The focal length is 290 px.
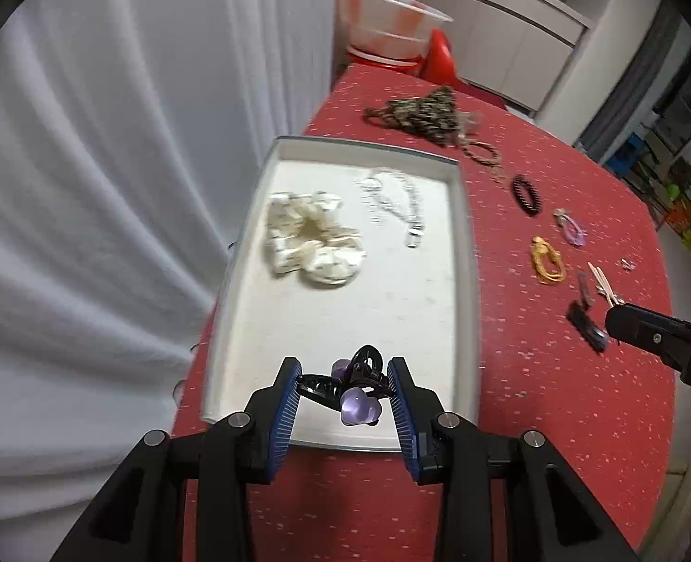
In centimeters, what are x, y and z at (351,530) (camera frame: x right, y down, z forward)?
(0.5, 21.3, 18.0)

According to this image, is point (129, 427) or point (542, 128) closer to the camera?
point (129, 427)

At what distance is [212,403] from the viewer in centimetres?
20.3

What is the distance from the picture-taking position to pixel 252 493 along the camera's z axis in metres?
0.189

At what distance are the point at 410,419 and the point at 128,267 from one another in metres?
0.457

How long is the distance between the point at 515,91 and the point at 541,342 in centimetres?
178.7

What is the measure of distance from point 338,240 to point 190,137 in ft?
1.104

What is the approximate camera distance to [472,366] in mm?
214

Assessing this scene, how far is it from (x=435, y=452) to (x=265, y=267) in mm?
228

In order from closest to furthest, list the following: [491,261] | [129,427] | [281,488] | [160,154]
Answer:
[281,488] < [491,261] < [160,154] < [129,427]

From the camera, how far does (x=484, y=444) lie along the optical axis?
0.203 ft

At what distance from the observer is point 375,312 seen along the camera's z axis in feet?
0.829

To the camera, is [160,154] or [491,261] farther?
[160,154]

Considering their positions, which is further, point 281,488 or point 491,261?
point 491,261

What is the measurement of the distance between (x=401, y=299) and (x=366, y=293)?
0.105ft

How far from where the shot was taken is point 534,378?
9.43 inches

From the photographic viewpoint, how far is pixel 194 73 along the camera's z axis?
0.322 m

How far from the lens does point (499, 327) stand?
0.258 meters

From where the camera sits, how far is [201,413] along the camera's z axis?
18.6 centimetres

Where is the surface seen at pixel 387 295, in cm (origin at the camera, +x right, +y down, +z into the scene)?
(3.8, 1.3, 25.9)

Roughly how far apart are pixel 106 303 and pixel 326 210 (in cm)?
39.9

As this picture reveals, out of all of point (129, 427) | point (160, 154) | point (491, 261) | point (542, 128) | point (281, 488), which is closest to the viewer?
point (281, 488)

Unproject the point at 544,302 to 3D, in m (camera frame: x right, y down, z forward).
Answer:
(0.226, 0.023, 0.273)
